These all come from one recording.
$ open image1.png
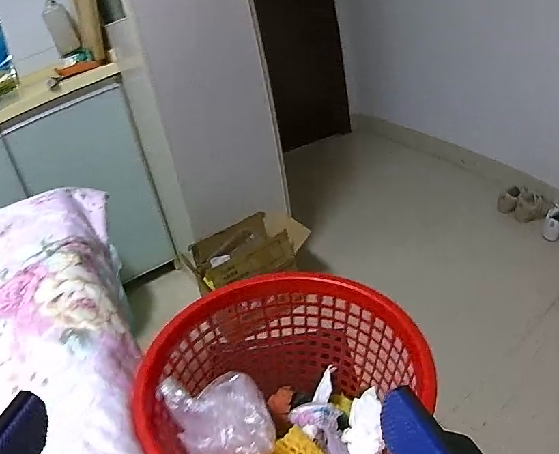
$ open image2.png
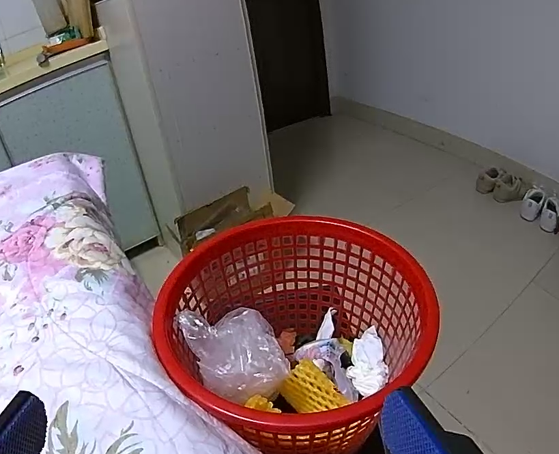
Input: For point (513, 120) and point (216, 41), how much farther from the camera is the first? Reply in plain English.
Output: Depth difference is 597mm.
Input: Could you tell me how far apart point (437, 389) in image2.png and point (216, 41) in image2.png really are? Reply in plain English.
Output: Around 1041mm, point to point.
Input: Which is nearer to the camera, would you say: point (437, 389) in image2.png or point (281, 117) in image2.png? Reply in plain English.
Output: The nearer one is point (437, 389) in image2.png.
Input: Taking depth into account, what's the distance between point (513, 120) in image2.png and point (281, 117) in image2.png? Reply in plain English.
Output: 1277mm or so.
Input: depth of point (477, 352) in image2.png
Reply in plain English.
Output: It's 1012mm away.
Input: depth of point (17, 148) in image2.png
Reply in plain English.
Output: Around 1045mm.
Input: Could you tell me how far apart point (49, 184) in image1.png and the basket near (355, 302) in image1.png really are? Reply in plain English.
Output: Just about 1096mm.
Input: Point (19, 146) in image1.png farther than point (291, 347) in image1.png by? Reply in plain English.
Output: 649mm more distance.
